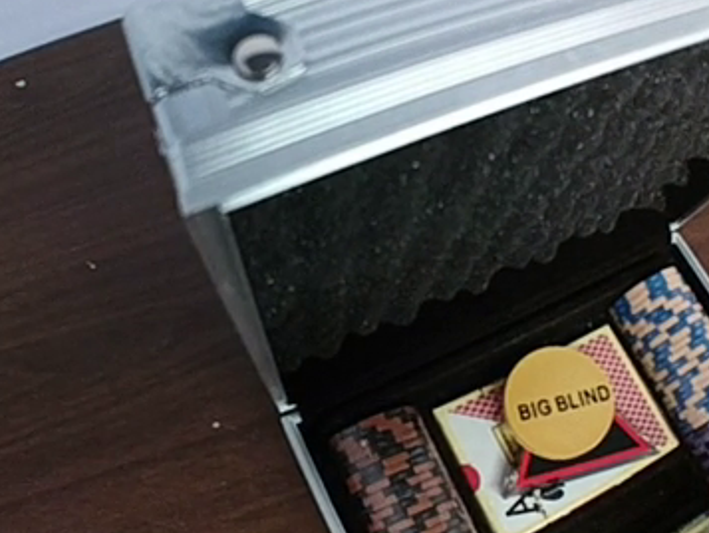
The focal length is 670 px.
Pick the nearer of the yellow BIG BLIND disc at pixel (561,402) and point (38,197).
Options: the yellow BIG BLIND disc at pixel (561,402) | point (38,197)
the yellow BIG BLIND disc at pixel (561,402)

Point (179,476) — depth?
Options: 0.286 meters | 0.166 meters
0.286 meters

camera to point (245,46) distance pls
Options: 0.117 meters | 0.076 meters
0.076 meters

Would you say point (259,388) sits under 0.68 meters away from the camera?
Options: No | Yes
Yes

Depth reading at point (26,267)?
Options: 0.618 meters | 0.335 meters
0.335 meters

Tell me the distance between the camera and point (322,358).
Options: 1.912 meters | 0.985 meters | 0.508 meters | 0.262 meters
0.262 meters

what depth is point (82,430) at
Options: 0.294 meters | 1.013 meters | 0.546 meters
0.294 meters

